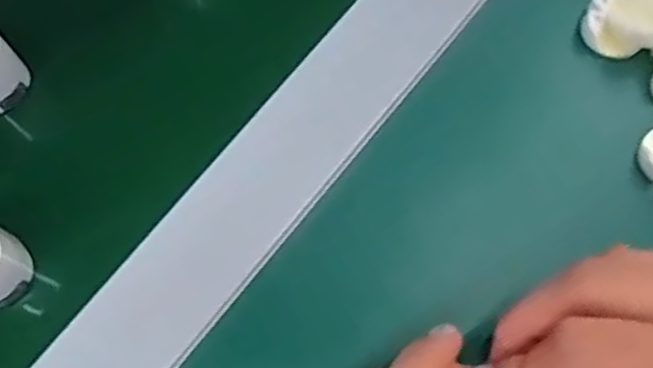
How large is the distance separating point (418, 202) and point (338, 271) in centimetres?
4.3

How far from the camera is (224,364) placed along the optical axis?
1.002 feet

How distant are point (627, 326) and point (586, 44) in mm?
144

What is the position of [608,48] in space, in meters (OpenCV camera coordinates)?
(0.110, -0.054, 0.316)

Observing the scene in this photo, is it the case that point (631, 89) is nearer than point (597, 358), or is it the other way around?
point (597, 358)

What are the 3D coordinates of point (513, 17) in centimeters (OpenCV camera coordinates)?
(7.7, -6.9, 32.9)

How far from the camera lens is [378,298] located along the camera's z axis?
32.3 centimetres

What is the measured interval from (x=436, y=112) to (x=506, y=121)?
28 mm

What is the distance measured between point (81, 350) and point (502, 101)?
192mm

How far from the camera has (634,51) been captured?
0.312 meters

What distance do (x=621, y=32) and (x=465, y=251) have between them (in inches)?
4.12

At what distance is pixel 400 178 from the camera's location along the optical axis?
1.075 feet

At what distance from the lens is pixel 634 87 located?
1.042 ft

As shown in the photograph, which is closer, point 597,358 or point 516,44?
point 597,358

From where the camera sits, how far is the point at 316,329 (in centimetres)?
31.9

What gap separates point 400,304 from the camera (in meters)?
0.322

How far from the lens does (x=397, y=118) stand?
327 millimetres

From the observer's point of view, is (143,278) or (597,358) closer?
(597,358)

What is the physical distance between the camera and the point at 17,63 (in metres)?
0.319

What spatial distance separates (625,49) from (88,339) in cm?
23.5

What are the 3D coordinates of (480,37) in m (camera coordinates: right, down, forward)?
(0.063, -0.061, 0.327)
